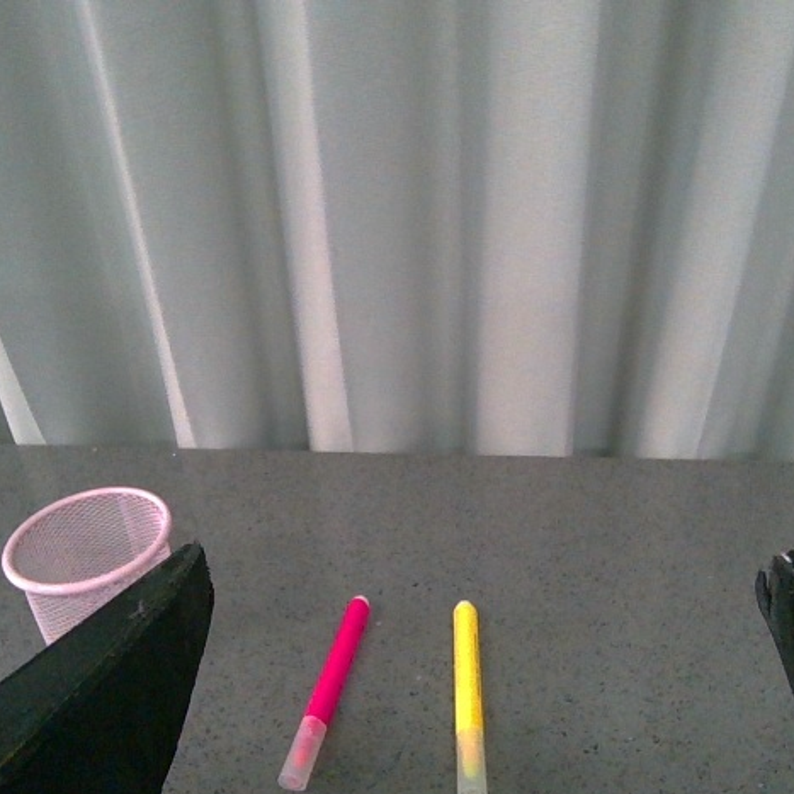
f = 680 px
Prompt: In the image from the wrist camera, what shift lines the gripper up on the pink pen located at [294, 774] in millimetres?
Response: left 75 / down 270

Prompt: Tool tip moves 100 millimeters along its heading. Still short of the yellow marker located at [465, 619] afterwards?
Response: Yes.

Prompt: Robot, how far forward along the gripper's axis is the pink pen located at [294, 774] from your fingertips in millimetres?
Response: 135

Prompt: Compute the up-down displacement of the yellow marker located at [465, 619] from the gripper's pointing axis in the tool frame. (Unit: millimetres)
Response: down 271

